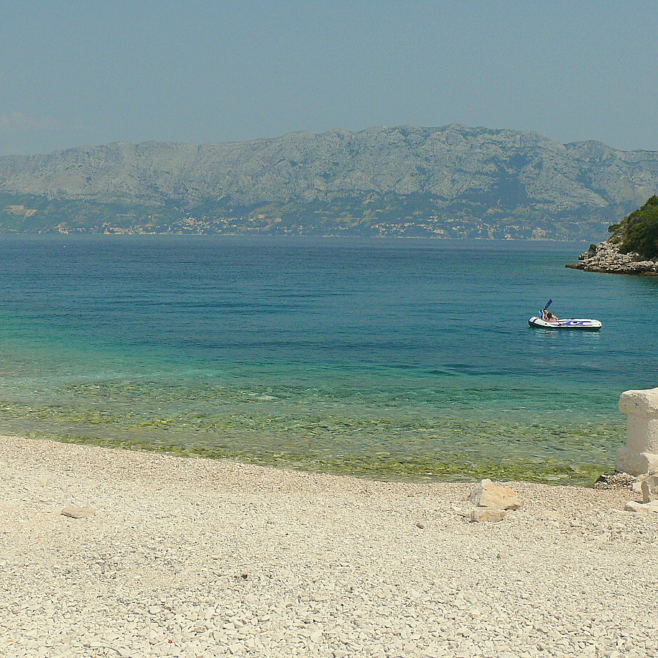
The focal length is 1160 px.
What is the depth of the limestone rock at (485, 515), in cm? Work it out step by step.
Endpoints: (469, 514), (506, 514)
Actual size: about 38.6 cm
Size in the image = 506 - 469 = 37 px
Distance from the camera = focal length * actual size / size in the image = 1160 * 38.6 / 37 = 1210.2 cm
